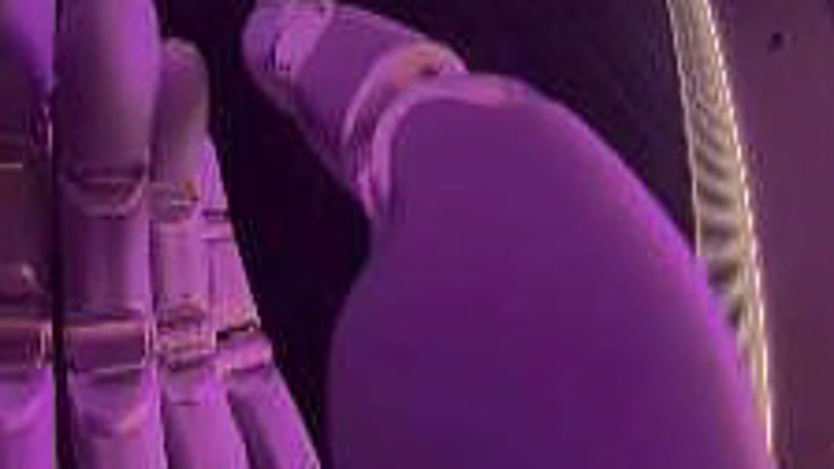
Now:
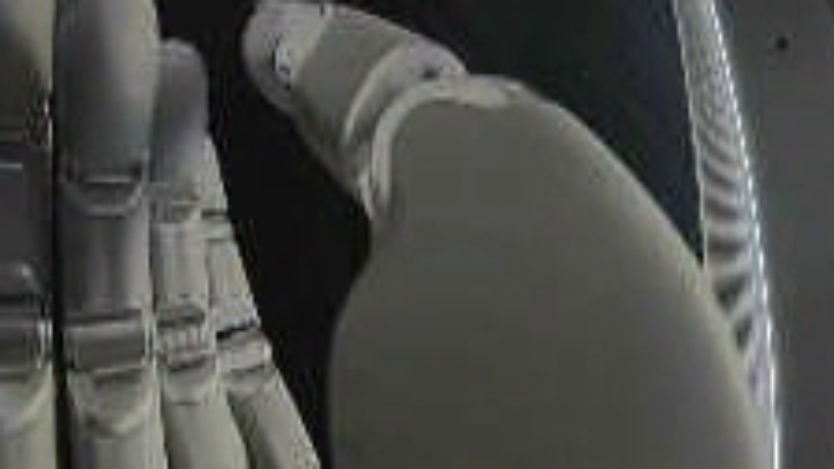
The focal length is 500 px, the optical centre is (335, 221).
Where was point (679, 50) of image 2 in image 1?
[673, 43]
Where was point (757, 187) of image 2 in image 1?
[751, 178]
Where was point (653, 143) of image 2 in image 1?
[650, 140]
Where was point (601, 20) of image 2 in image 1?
[596, 15]
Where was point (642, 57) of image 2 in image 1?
[637, 53]
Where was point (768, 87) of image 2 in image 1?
[764, 83]
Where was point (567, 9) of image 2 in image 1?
[562, 4]
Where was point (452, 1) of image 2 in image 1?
out of view
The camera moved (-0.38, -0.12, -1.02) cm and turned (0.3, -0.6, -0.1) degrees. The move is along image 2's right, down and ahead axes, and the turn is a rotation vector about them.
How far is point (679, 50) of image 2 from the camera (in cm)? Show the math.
In image 1: (673, 43)
Lens distortion: too large to triangulate
Estimated depth: about 198.7 cm
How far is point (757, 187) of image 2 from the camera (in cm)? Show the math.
In image 1: (751, 178)
Lens distortion: too large to triangulate
Estimated depth: about 127.6 cm
